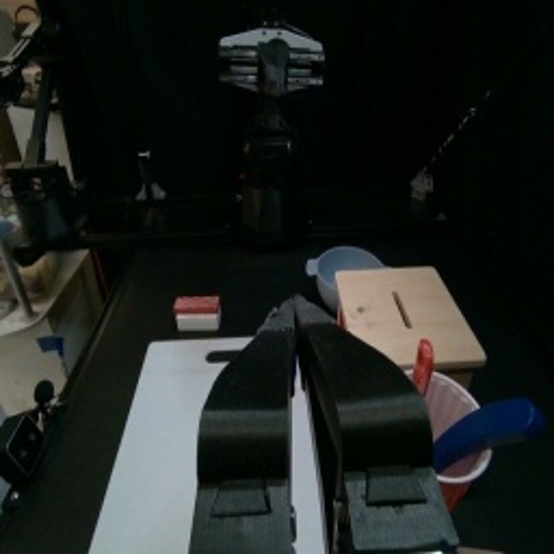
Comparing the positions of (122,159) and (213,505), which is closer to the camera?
(213,505)

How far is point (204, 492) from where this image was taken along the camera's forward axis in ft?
0.230

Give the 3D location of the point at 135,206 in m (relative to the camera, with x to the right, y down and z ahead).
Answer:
(-0.376, -0.139, 0.880)

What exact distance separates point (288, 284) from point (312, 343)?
0.552 metres

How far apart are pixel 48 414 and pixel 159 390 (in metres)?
0.138

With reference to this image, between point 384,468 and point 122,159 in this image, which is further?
point 122,159

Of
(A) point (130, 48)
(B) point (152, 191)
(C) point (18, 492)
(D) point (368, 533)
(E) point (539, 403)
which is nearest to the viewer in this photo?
(D) point (368, 533)

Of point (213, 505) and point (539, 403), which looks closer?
point (213, 505)

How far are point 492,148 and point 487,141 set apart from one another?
0.055 ft

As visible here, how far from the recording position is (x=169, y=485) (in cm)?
38.8

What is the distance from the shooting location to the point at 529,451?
418 mm

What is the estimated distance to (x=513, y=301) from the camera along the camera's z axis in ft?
1.988

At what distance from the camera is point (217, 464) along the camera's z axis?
0.070 metres

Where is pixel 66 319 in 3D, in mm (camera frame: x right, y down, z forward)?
(-553, 81, 869)

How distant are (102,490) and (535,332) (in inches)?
25.85

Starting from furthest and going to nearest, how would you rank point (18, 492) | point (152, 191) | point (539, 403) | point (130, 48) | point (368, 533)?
point (152, 191)
point (130, 48)
point (539, 403)
point (18, 492)
point (368, 533)

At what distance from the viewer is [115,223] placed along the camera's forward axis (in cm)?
81.6

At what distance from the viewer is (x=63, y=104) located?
2.614ft

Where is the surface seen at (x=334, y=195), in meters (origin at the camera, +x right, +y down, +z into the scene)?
(0.151, -0.168, 0.928)

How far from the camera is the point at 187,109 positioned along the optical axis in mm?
824

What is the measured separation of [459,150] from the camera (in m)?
0.776

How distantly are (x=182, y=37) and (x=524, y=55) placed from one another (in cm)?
68.2

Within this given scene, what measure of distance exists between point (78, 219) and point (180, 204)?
9.28 inches
